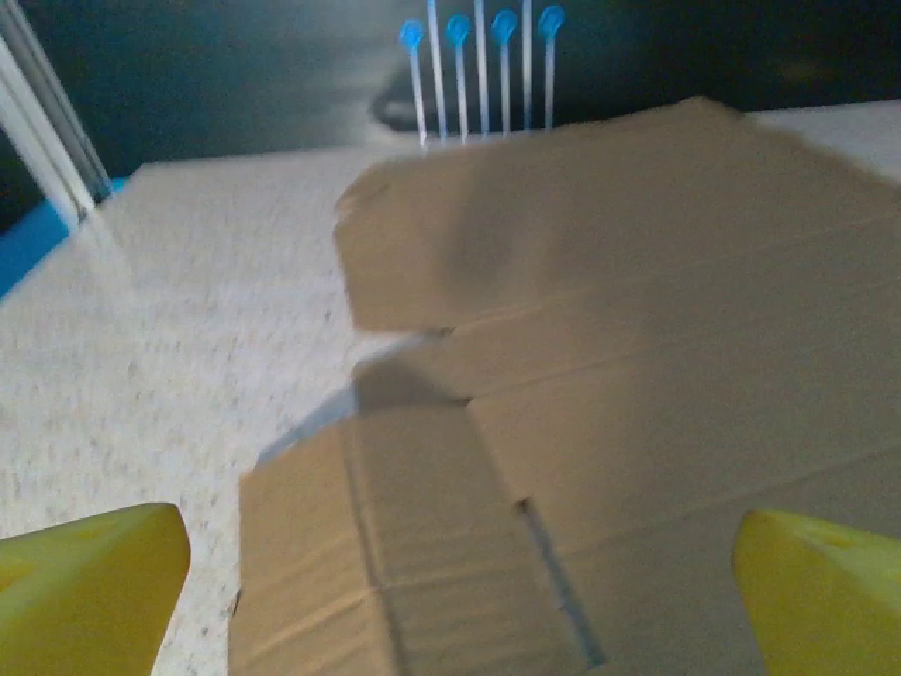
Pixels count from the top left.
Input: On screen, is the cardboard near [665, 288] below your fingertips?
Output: No.
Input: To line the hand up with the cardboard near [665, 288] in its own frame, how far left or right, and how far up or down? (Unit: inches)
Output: 4.3 in to the right, 1.5 in down.
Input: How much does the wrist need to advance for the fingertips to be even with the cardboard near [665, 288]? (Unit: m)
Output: 0.208 m.
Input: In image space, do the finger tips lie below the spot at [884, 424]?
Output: Yes.
